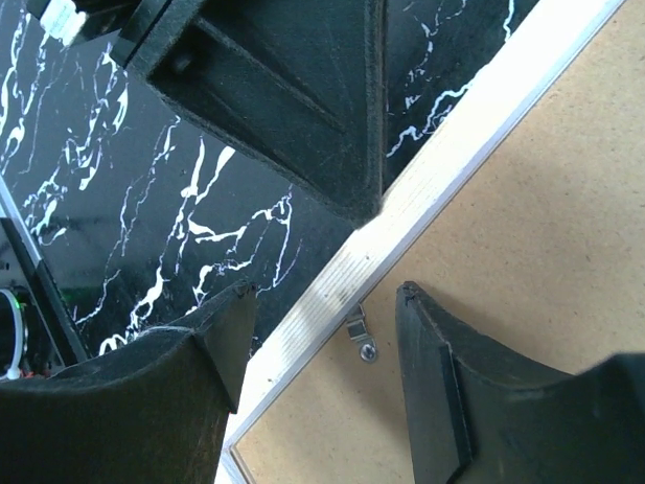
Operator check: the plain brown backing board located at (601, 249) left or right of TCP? Right
